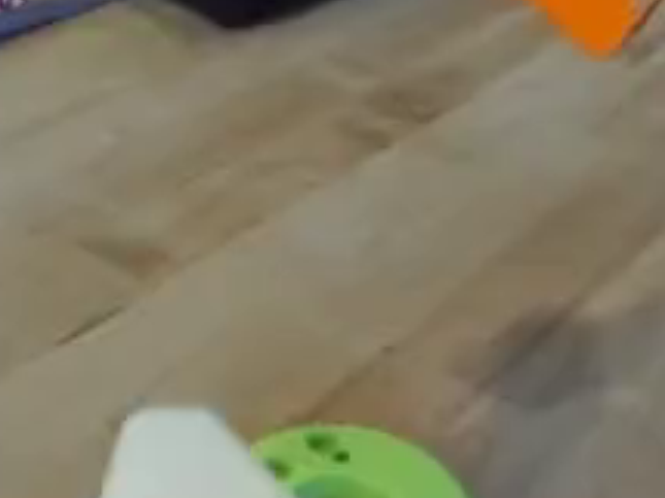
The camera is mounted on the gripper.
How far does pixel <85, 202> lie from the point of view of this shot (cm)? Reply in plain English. Pixel <85, 202> sits 51.0cm from the camera.
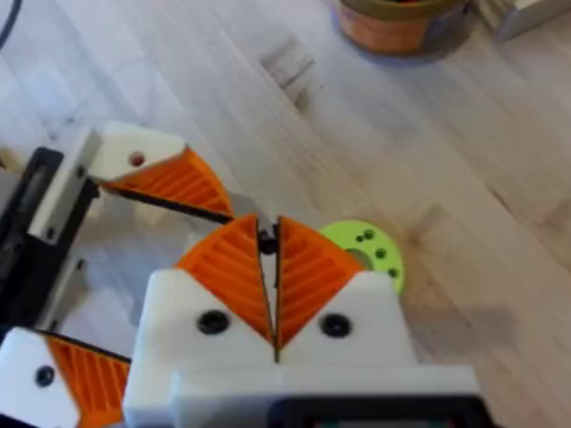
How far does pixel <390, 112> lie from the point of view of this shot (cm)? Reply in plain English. Pixel <390, 112> sits 42.3cm from the camera.
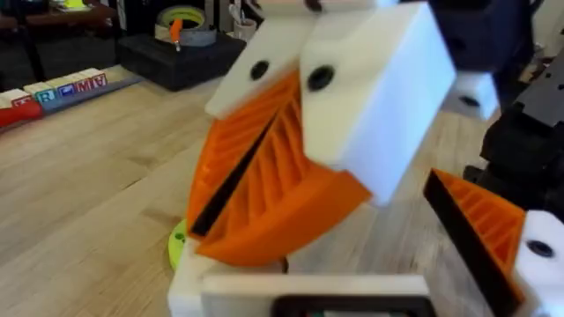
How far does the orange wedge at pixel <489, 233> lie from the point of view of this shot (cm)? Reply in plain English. The orange wedge at pixel <489, 233> sits 9.9cm from the camera.
